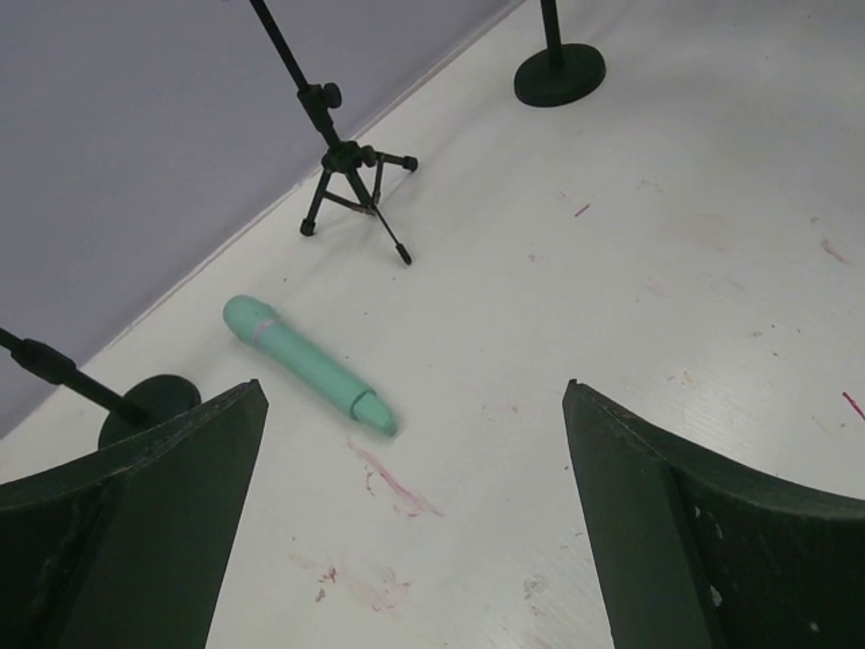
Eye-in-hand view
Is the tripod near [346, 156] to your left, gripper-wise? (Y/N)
Y

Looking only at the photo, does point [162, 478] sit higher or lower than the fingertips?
lower

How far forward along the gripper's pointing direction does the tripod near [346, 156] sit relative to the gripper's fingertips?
391 mm

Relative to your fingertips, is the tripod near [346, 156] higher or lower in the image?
higher

